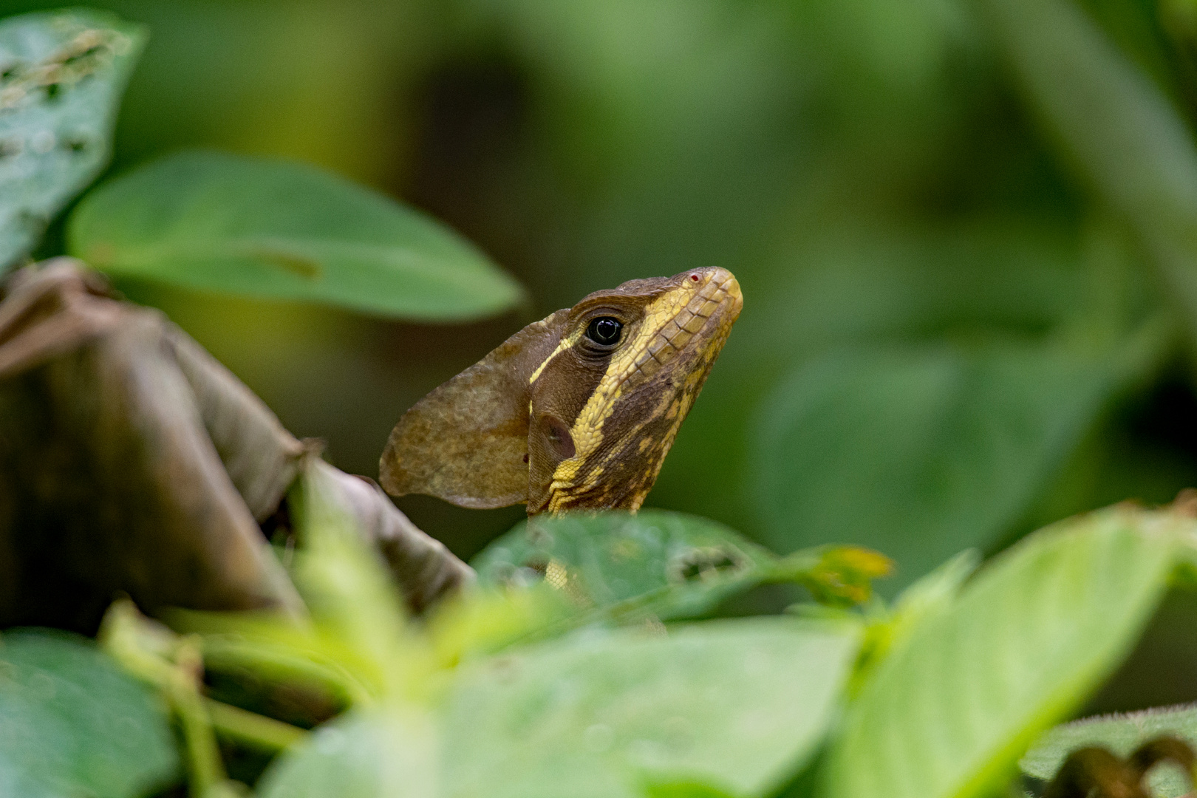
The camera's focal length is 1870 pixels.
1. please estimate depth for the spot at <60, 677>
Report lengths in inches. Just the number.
8.1
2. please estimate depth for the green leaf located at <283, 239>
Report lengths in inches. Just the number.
13.0
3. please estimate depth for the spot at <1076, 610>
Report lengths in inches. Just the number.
7.9
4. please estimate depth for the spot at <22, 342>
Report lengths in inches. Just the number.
8.2
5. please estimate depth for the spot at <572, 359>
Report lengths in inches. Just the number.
16.3
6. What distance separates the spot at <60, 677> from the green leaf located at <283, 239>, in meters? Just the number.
0.136
